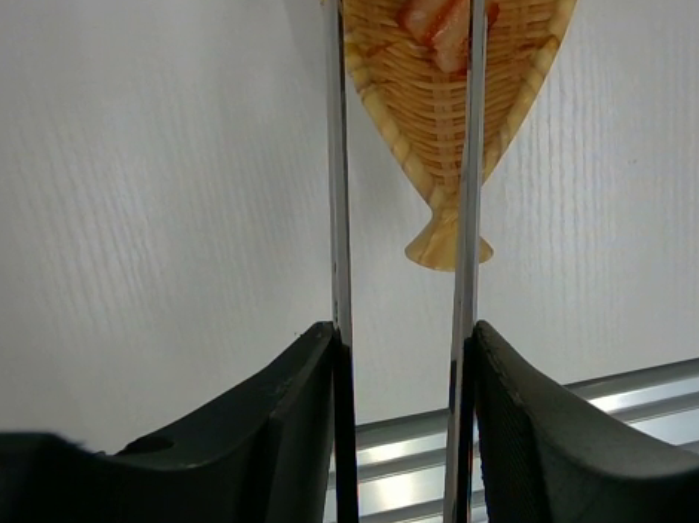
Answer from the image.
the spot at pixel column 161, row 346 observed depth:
27.1 cm.
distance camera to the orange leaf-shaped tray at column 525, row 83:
20.8 cm.
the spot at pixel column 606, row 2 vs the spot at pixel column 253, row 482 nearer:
The spot at pixel column 253, row 482.
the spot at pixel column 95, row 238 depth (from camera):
25.6 cm.
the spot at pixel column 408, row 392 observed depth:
28.3 cm.
